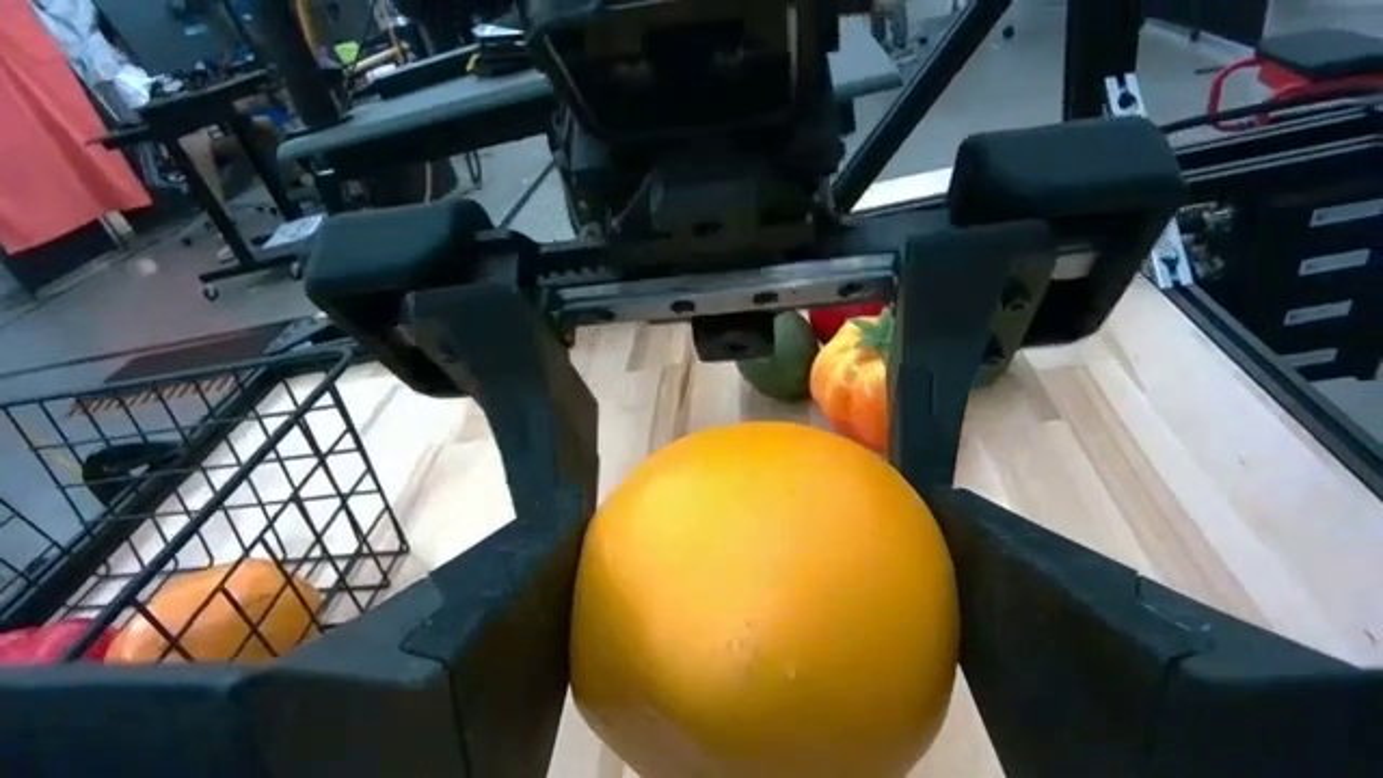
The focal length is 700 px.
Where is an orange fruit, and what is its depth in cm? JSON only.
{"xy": [766, 616], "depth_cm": 7.5}
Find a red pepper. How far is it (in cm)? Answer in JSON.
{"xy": [35, 645], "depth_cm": 32.0}
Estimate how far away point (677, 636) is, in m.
0.076
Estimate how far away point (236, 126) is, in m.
3.786
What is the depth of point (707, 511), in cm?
8.2
